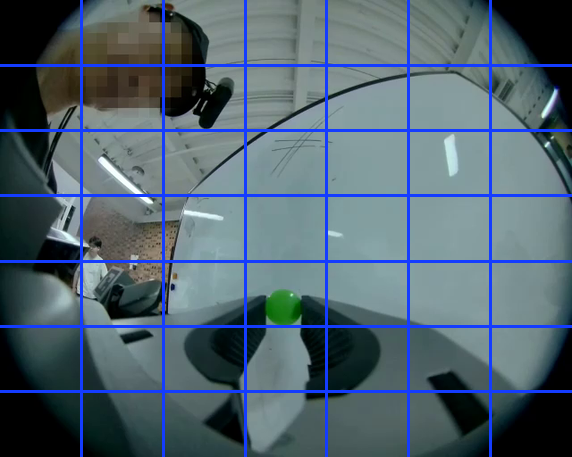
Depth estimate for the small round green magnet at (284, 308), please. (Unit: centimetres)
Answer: 10.1 cm.
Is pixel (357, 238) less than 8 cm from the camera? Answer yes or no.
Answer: No.
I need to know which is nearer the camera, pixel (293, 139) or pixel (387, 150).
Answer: Pixel (387, 150).
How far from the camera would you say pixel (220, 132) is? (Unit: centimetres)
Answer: 139.6 cm.
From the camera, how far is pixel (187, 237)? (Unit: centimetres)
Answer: 43.9 cm.
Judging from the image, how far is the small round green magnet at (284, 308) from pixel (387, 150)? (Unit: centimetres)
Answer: 24.3 cm.
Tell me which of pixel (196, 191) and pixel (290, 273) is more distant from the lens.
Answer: Pixel (196, 191).
